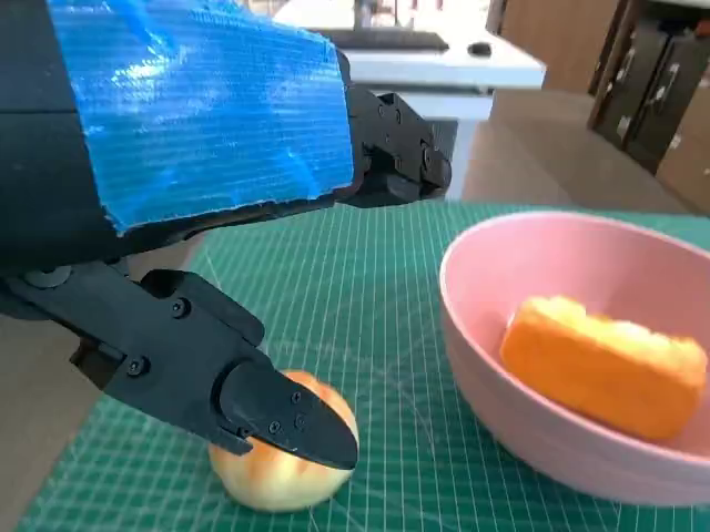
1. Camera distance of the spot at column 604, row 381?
23.4 cm.
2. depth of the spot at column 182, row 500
22.6 cm.
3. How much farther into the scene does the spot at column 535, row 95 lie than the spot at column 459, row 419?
328.5 cm.
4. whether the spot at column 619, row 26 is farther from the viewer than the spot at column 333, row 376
Yes.
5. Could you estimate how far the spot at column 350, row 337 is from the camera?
33.2 cm.
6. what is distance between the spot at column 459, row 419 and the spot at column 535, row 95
389.1 cm.
